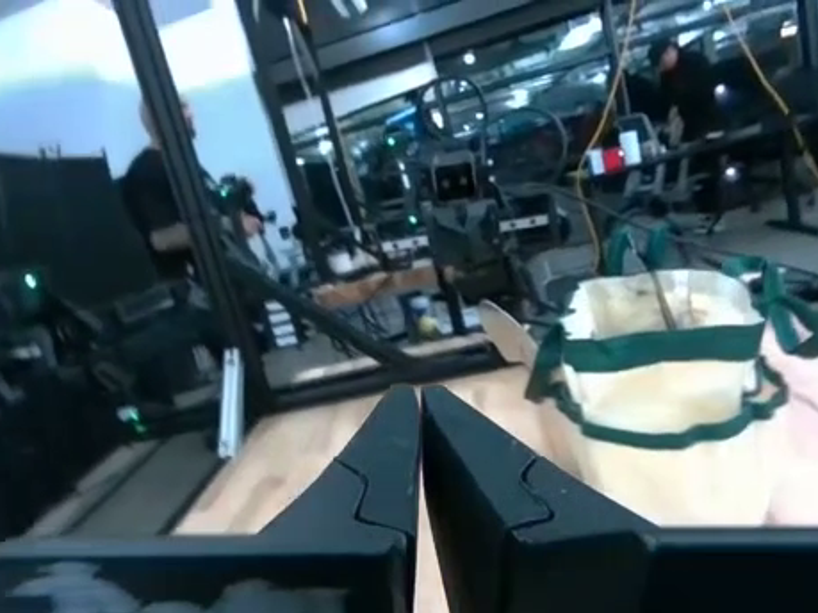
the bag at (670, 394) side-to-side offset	Right by 15.2 cm.
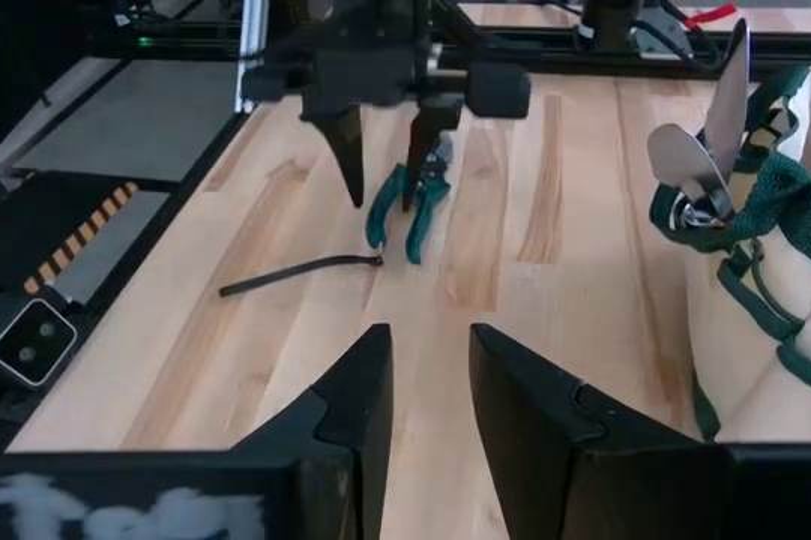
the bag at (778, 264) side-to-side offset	Right by 13.7 cm.
